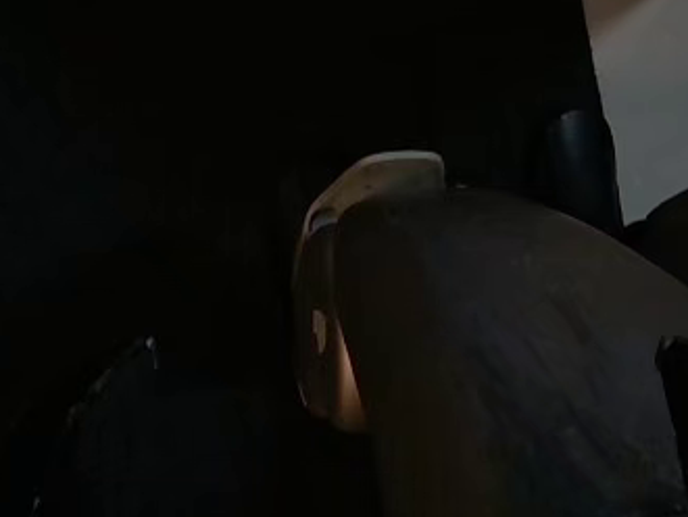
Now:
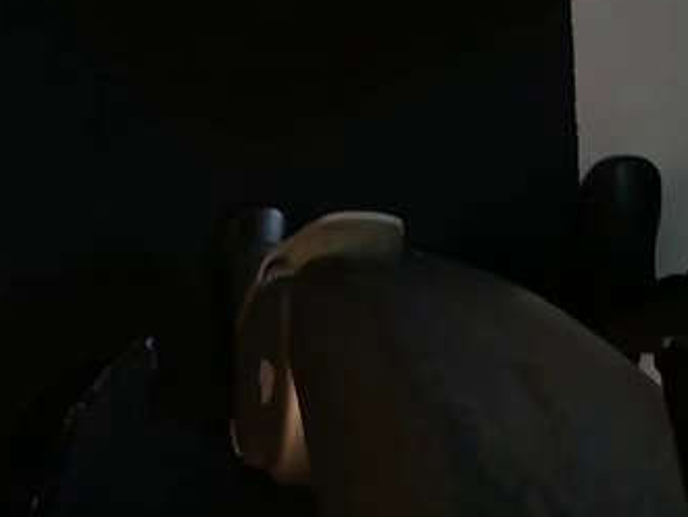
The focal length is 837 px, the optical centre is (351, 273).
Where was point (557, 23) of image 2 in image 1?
[582, 79]
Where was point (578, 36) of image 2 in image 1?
[604, 87]
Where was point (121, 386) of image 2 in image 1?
on the gripper
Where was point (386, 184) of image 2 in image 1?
hidden
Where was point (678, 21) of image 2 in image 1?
out of view
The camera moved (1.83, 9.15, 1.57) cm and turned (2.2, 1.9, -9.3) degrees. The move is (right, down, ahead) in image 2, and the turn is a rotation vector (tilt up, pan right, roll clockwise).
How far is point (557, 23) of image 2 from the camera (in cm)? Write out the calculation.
In image 1: (582, 79)
Lens distortion: small
With the camera's turn undone = (582, 79) rotated by (-2.2, -1.9, 9.3) degrees = (576, 151)
Shift in y = 151 - 23 = 128 px
Pixels from centre = 151 - 273 = -122 px
Depth = (focal length × move down - pixels from centre × move ahead) / shift = (837 × 9.15 - (-122) × 1.57) / 128 = (7658.55 - (-191.54)) / 128 = 7850.09 / 128 = 61.3 cm
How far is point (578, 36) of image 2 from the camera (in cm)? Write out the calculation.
In image 1: (604, 87)
Lens distortion: small
With the camera's turn undone = (604, 87) rotated by (-2.2, -1.9, 9.3) degrees = (596, 162)
Shift in y = 162 - 36 = 126 px
Pixels from centre = 162 - 273 = -111 px
Depth = (focal length × move down - pixels from centre × move ahead) / shift = (837 × 9.15 - (-111) × 1.57) / 126 = (7658.55 - (-174.27)) / 126 = 7832.82 / 126 = 62.2 cm
